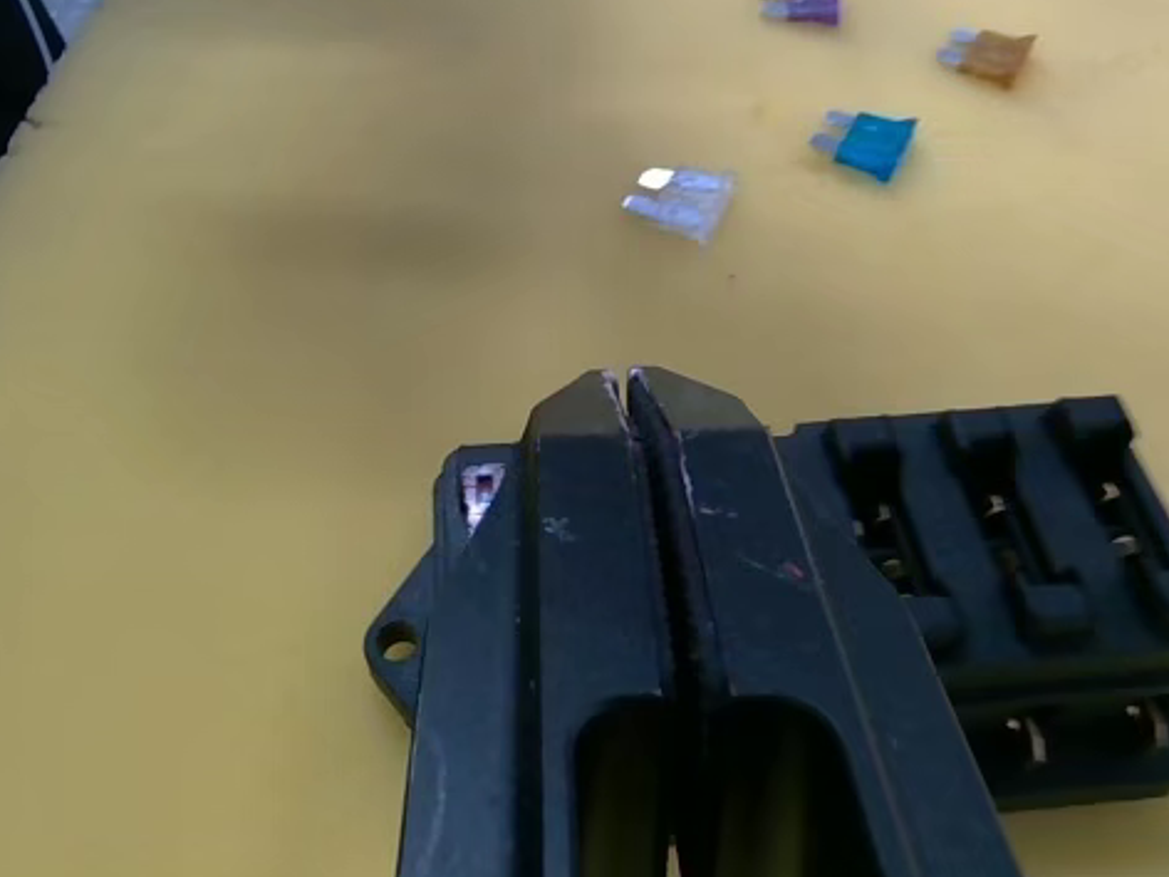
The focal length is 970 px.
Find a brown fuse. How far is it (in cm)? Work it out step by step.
Location: (984, 50)
Opposite edges: (937, 52), (1026, 62)
Size in the image = √((1026 − 937)² + (62 − 52)²) = 90 px
Actual size ≈ 1.9 cm
Distance = focal length × actual size / size in the image = 970 × 1.9 / 90 = 20.5 cm
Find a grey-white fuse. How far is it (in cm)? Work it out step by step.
Location: (682, 204)
Opposite edges: (639, 180), (724, 214)
Size in the image = √((724 − 639)² + (214 − 180)²) = 92 px
Actual size ≈ 1.9 cm
Distance = focal length × actual size / size in the image = 970 × 1.9 / 92 = 20.0 cm
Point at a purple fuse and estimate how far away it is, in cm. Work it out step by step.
Location: (808, 1)
Opposite edges: (759, 0), (840, 0)
Size in the image = 840 − 759 = 81 px
Actual size ≈ 2.0 cm
Distance = focal length × actual size / size in the image = 970 × 2.0 / 81 = 24.0 cm
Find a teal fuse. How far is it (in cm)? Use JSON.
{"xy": [873, 142], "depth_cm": 20.1}
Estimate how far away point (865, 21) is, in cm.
24.0
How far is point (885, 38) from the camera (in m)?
0.235
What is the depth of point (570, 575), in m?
0.064
